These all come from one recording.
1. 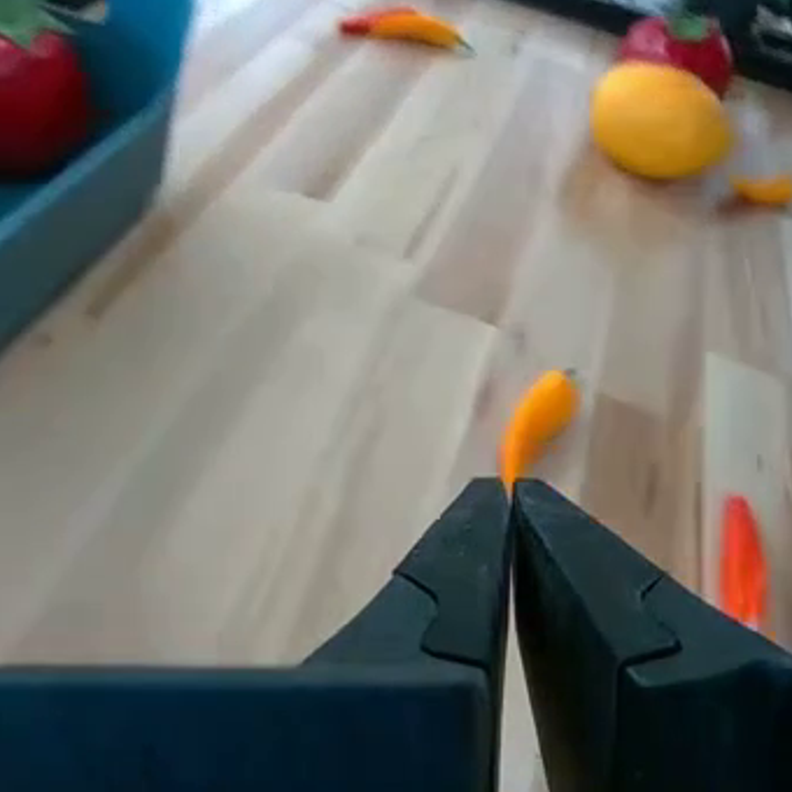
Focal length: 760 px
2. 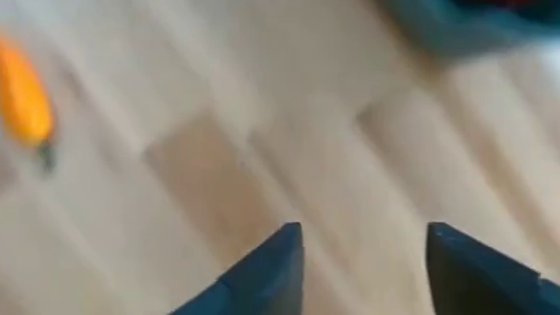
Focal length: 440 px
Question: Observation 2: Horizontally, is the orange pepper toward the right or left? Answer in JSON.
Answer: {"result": "left"}

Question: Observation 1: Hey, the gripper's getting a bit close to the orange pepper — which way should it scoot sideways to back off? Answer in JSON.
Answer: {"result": "left"}

